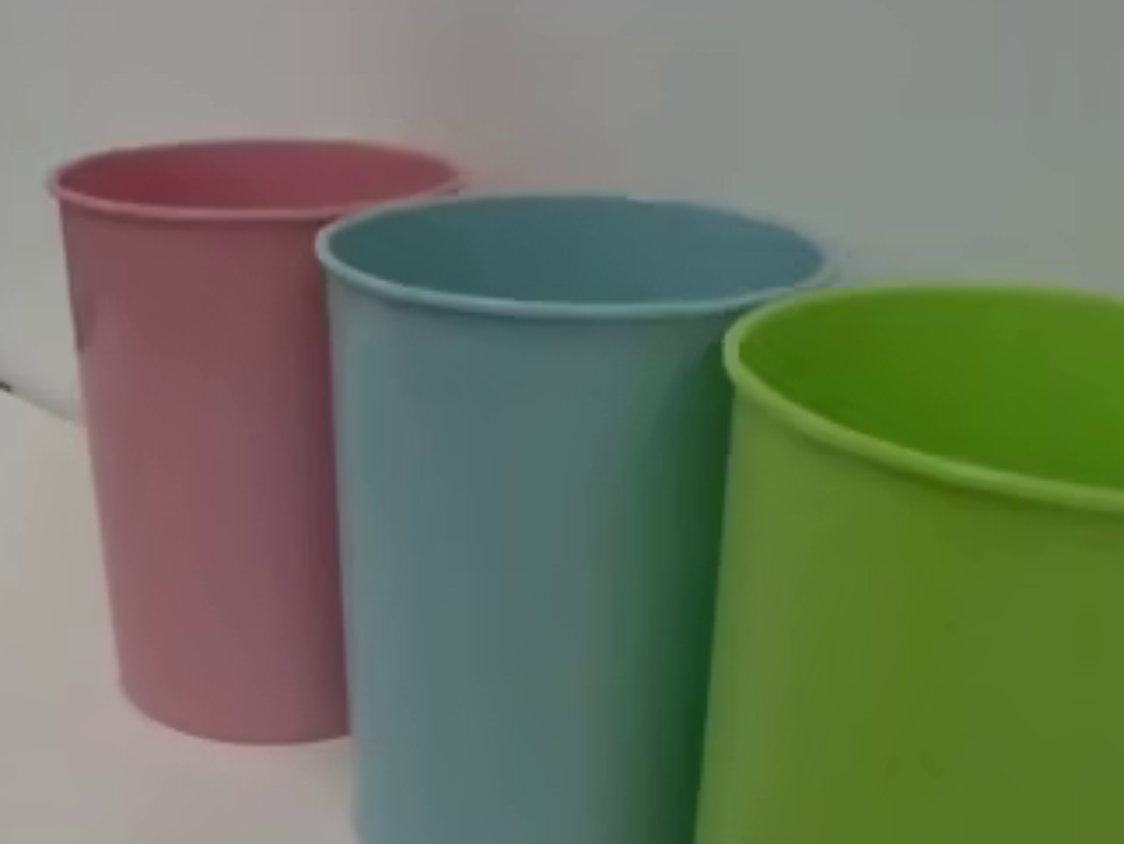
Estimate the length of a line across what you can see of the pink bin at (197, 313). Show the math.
Physical span ≈ 26.6 cm
Opposite edges: (255, 141), (255, 740)
Apparent span = 740 - 141 = 599 px
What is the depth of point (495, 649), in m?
0.426
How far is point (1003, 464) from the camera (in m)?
0.402
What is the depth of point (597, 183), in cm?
54.5
